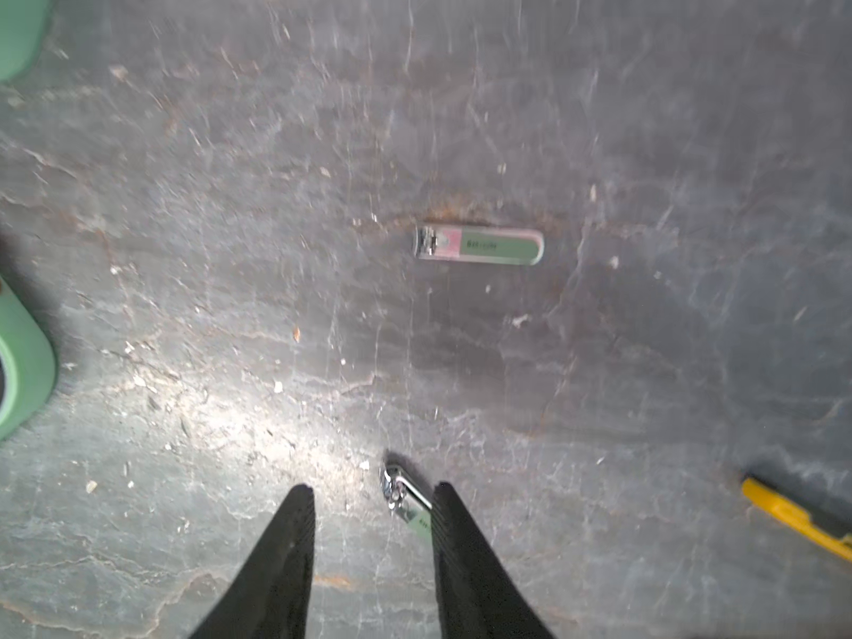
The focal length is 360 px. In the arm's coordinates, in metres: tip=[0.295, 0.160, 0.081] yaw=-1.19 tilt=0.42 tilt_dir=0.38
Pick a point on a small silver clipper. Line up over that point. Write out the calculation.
Small silver clipper: at (406, 501)
Spot straight below the gripper: (377, 419)
Offset right in the image ≈ 0.014 m
Offset up in the image ≈ -0.037 m
Image right, in the arm's axes = (cos(yaw), sin(yaw)) = (cos(-1.19), sin(-1.19)) = (0.372, -0.928)
Image up, in the arm's axes = (-sin(yaw), cos(yaw)) = (0.928, 0.372)
Move = offset right × image right + offset up × image up = 0.014 × (0.372, -0.928) + (-0.037) × (0.928, 0.372) = (-0.029, -0.027) m
New position = tip + move = (0.295, 0.160) + (-0.029, -0.027) = (0.266, 0.133) m
Distance to move = √((-0.029)² + (-0.027)²) = 0.040 m
Already lined up (within 0.02 m)? 0.040 ≥ 0.02, so no
